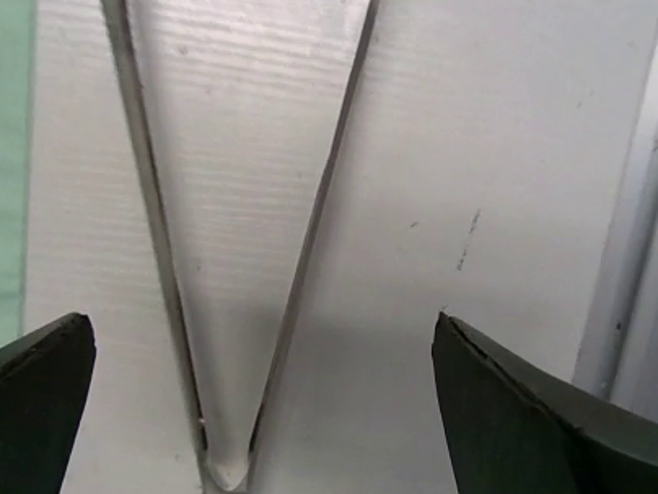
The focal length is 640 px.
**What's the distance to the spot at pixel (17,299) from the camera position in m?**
0.259

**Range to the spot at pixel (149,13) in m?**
0.238

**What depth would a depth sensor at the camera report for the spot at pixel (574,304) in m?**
0.263

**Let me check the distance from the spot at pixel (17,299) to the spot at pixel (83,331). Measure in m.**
0.138

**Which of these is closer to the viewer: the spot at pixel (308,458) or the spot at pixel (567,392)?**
spot at pixel (567,392)

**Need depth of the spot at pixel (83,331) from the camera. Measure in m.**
0.143

